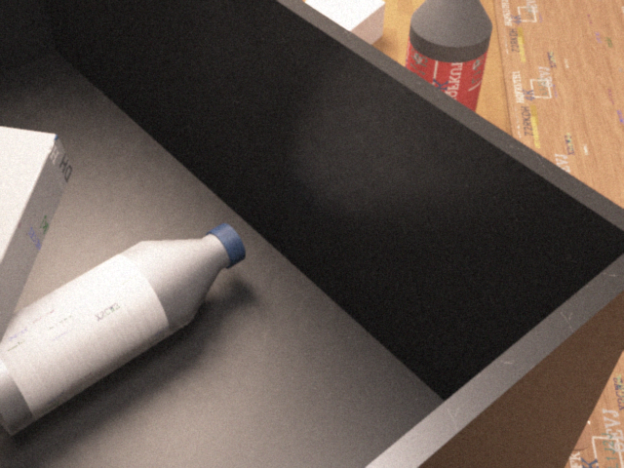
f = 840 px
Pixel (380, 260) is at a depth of 523 millimetres.
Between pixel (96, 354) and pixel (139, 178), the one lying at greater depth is pixel (139, 178).
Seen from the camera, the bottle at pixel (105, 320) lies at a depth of 517 millimetres.
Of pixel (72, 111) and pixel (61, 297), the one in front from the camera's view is pixel (61, 297).
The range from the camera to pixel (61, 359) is 502 millimetres.
